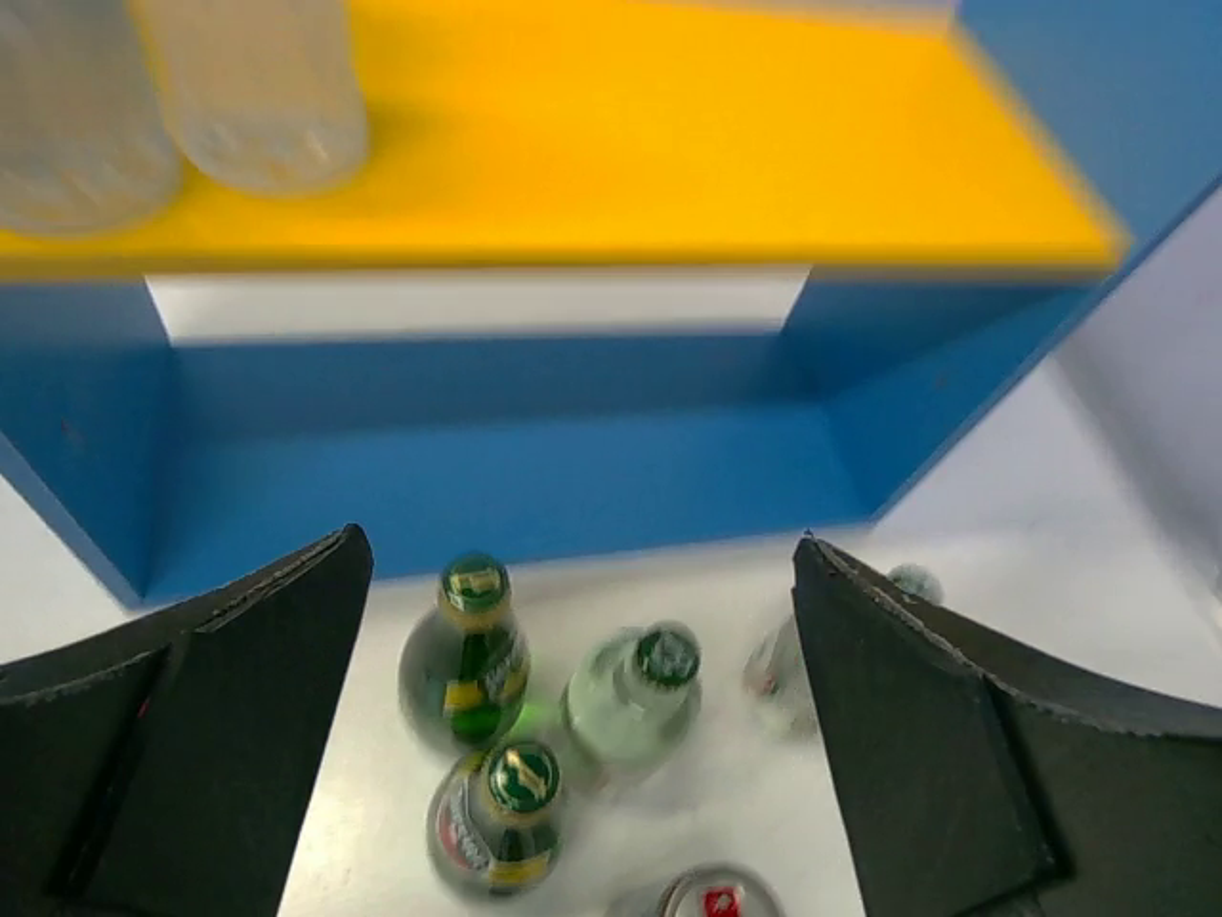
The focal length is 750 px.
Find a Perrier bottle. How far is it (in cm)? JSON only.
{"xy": [464, 667], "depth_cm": 32.5}
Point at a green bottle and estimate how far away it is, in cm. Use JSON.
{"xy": [493, 812], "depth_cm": 28.0}
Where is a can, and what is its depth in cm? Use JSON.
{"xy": [715, 889], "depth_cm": 29.9}
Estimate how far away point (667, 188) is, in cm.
31.2
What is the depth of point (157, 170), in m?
0.240
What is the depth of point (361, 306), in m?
0.591
